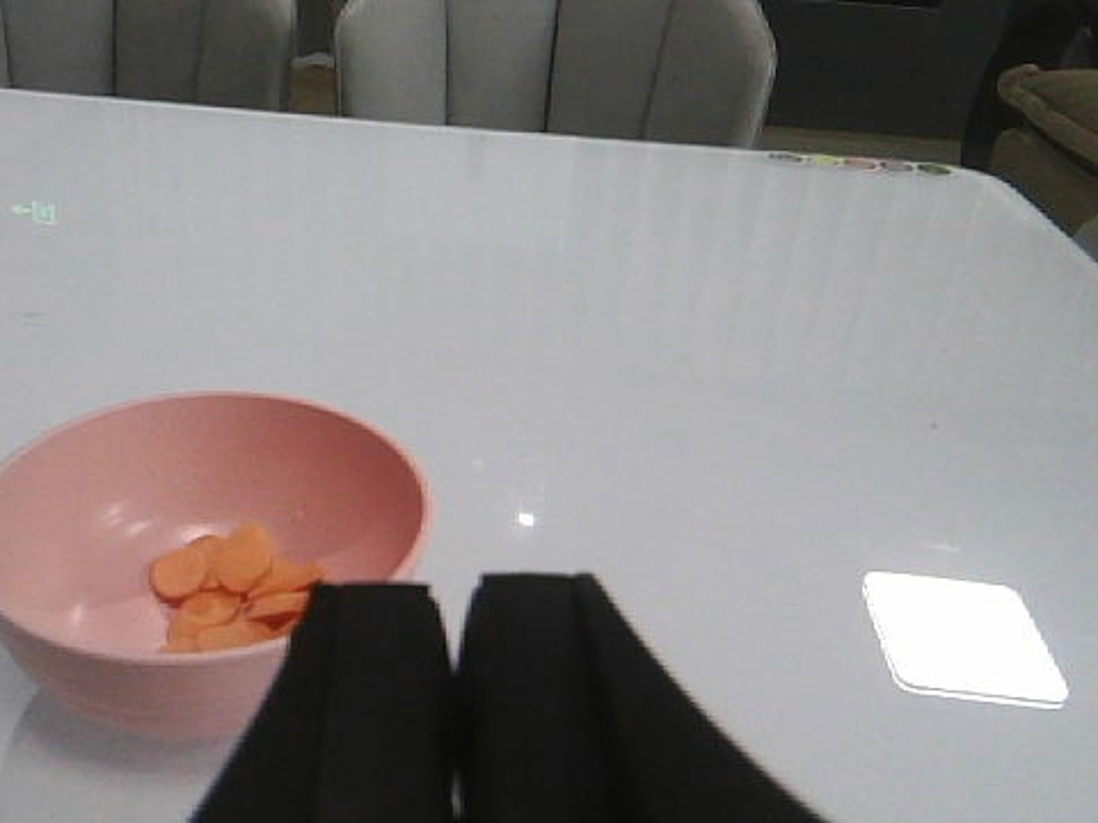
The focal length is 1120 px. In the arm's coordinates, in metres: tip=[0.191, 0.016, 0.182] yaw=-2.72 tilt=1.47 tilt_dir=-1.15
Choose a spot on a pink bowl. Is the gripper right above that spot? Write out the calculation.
Pink bowl: pixel (65, 531)
Where the gripper would land: (457, 666)
Error right in the image ~ -0.120 m
Error up in the image ~ 0.208 m
Image right, in the arm's axes = (cos(yaw), sin(yaw)) = (cos(-2.72), sin(-2.72)) = (-0.912, -0.409)
Image up, in the arm's axes = (-sin(yaw), cos(yaw)) = (0.409, -0.912)
Move = error right * image right + error up * image up = -0.120 * (-0.912, -0.409) + 0.208 * (0.409, -0.912) = (0.195, -0.141) m
Target = tip + move = (0.191, 0.016) + (0.195, -0.141) = (0.386, -0.125) m
Length of the move = sqrt(0.195**2 + (-0.141)**2) = 0.241 m
Lined up (within 0.02 m)? 0.241 >= 0.02, so no
